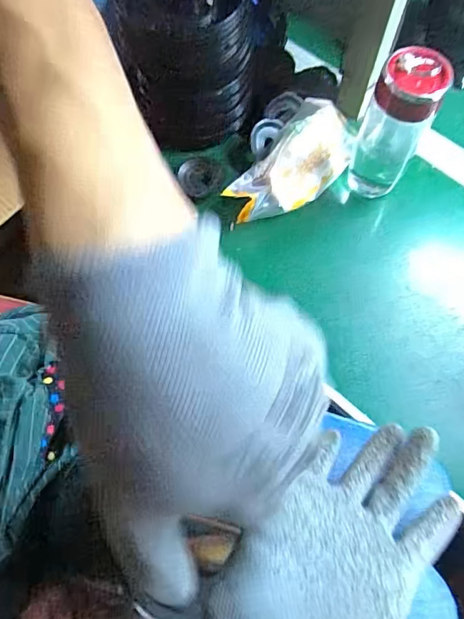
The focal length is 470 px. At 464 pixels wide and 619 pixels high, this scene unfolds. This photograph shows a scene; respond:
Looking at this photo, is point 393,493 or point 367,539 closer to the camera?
point 367,539

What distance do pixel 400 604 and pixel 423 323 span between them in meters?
0.368

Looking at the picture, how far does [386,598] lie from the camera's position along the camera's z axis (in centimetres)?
23.3

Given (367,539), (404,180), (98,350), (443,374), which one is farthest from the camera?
(404,180)

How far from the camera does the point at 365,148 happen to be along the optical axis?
1.872 feet

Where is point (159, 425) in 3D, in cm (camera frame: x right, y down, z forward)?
(-2.3, 3.7, 15.1)

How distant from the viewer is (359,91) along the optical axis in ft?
2.049

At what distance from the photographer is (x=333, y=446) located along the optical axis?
1.029 feet

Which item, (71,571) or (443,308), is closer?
(71,571)

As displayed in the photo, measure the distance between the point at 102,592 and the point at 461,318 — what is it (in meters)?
0.463

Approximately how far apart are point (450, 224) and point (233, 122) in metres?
0.309

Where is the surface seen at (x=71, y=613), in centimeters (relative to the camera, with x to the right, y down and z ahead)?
(-11.9, 22.5, 35.2)

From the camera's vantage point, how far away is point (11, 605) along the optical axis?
355mm

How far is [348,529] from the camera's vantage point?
0.840ft

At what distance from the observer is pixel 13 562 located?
36.1 cm

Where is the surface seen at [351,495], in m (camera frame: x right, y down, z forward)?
(0.070, 0.109, 0.276)

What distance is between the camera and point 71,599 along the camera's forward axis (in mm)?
355

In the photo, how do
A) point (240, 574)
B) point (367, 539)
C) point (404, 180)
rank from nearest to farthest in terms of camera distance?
1. point (240, 574)
2. point (367, 539)
3. point (404, 180)

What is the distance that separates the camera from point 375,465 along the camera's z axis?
301 millimetres

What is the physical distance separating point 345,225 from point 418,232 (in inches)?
3.63

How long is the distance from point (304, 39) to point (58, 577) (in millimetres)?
773

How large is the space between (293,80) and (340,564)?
25.40 inches

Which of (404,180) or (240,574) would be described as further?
(404,180)
